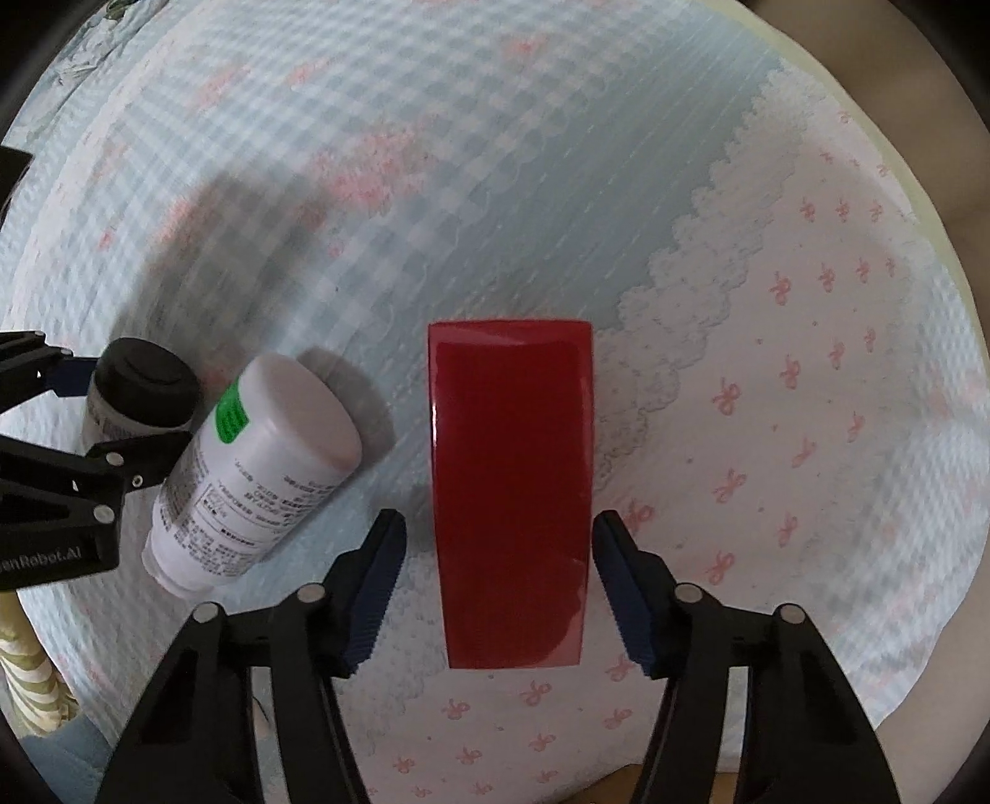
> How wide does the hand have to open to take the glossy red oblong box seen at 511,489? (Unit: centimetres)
Somewhere near 4.0 centimetres.
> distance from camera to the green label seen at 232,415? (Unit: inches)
Roughly 3.4 inches from the viewpoint.
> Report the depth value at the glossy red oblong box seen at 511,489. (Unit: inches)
Close to 3.6 inches.
